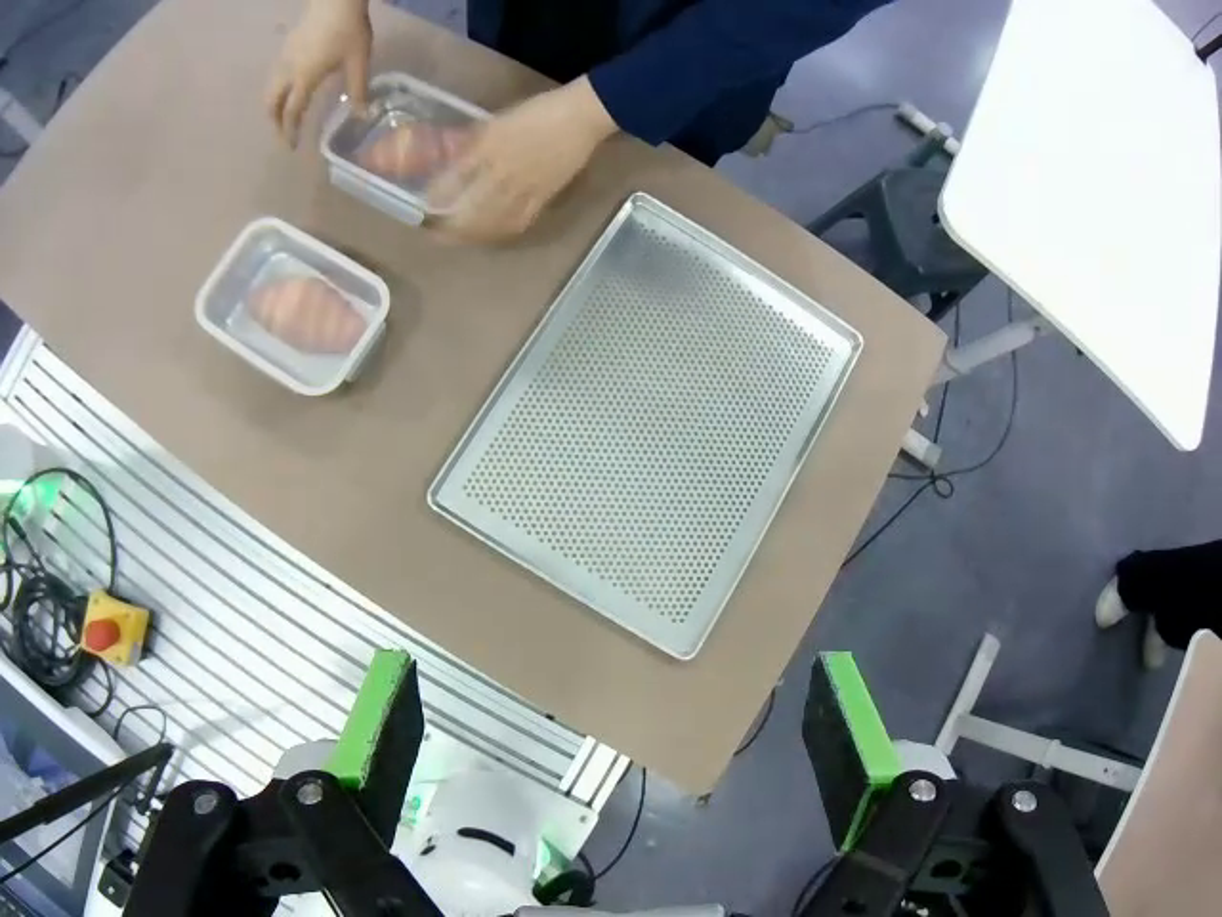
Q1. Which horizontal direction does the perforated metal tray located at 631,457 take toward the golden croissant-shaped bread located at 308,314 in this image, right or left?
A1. Left.

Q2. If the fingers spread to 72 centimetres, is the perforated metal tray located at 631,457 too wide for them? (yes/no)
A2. No.

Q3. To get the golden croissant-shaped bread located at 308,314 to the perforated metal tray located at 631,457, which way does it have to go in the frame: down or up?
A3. Down.

